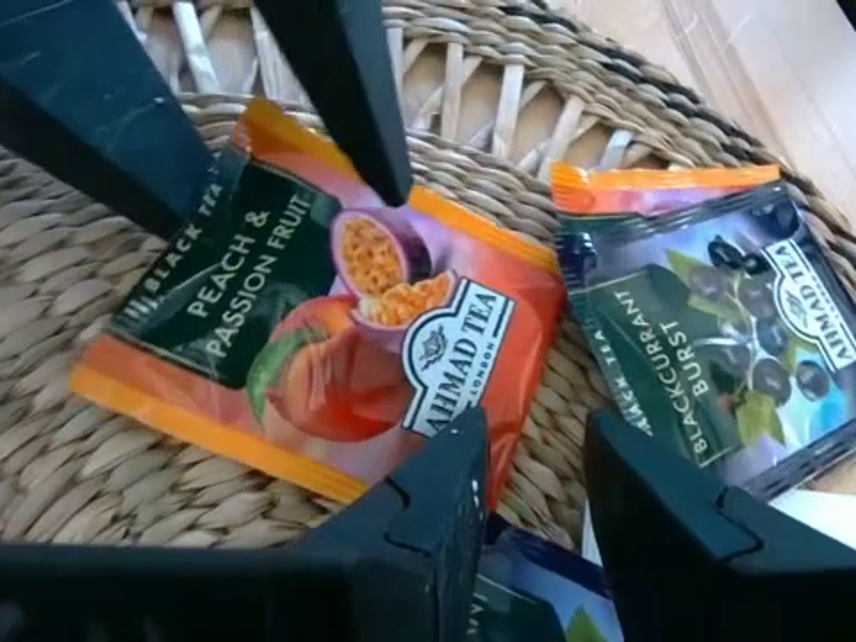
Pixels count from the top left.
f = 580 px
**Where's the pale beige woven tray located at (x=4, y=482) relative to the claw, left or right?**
left

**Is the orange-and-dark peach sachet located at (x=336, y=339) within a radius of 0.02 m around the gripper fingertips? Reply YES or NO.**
NO

